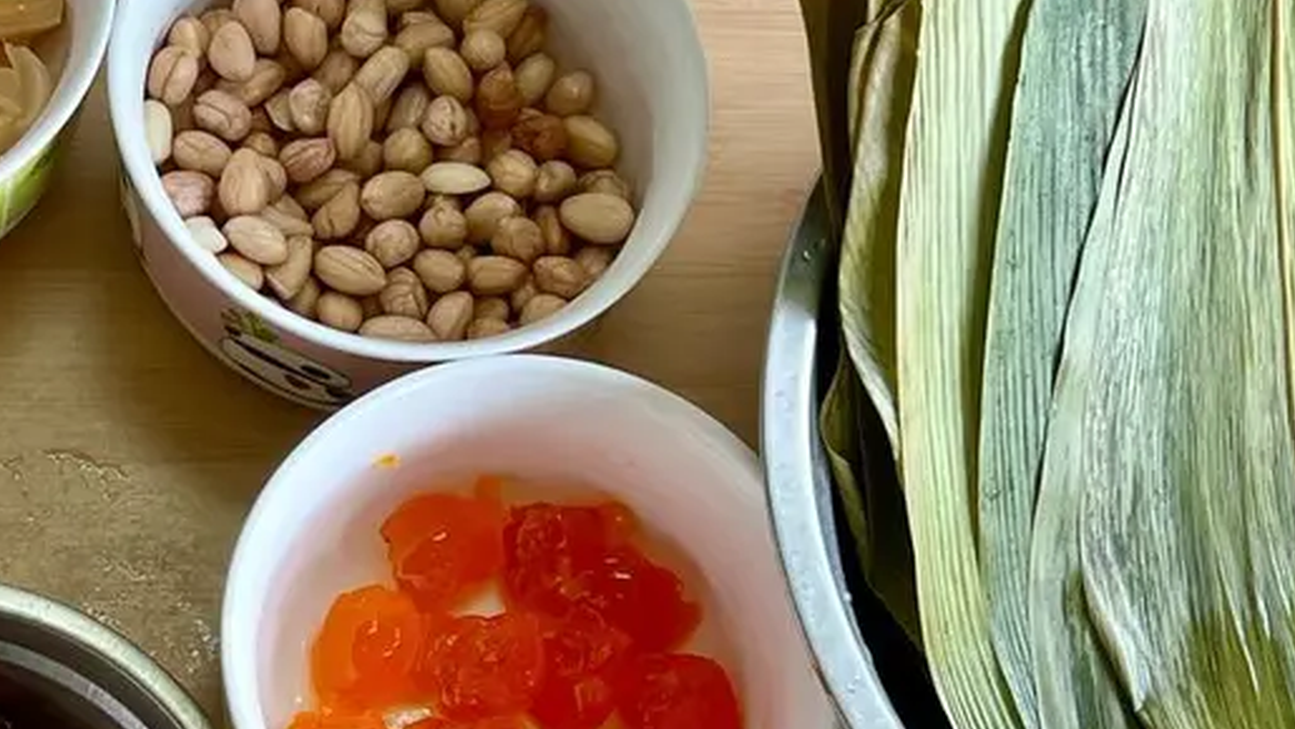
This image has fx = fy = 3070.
- How far does the camera sit from the surface at [330, 99]?
[1] 68 cm
[2] 36 cm
- 1
- What distance is the pile of peanut seen at [388, 149] from the camera at?
[1] 112 cm
[2] 68 cm
[3] 184 cm
[4] 303 cm
- 2
- What depth does the camera see the white ceramic bowl seen at [544, 461] at?
[1] 36 cm
[2] 66 cm
- 2
